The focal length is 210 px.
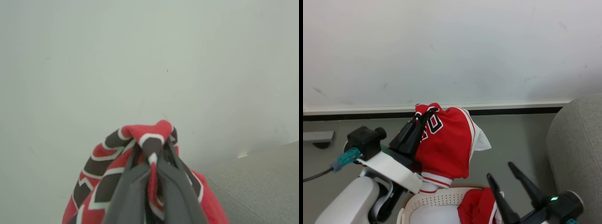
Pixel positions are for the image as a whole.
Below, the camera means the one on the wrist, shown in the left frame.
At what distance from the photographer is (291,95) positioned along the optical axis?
1.243 m

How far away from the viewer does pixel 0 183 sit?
0.524 m

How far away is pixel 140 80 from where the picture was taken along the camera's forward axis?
663 mm

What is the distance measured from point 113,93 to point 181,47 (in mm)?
281

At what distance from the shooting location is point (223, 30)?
0.786 m

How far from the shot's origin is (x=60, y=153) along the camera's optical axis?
59.1 cm

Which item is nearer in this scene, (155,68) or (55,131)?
(55,131)

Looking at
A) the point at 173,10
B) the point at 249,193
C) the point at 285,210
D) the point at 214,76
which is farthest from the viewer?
the point at 214,76

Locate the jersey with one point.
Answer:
(96, 201)

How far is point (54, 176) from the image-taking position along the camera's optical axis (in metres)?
0.600

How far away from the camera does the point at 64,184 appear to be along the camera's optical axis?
62.4 centimetres

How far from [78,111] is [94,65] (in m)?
0.135

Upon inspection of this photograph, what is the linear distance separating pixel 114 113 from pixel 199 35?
1.316 ft

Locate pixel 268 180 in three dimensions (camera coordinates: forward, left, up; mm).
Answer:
(573, -333, -193)

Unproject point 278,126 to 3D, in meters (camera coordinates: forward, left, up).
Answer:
(1.275, -0.794, -0.090)

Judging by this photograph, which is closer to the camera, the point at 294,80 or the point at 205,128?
the point at 205,128

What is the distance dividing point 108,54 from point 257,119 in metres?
0.891

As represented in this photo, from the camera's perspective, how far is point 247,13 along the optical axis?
820mm
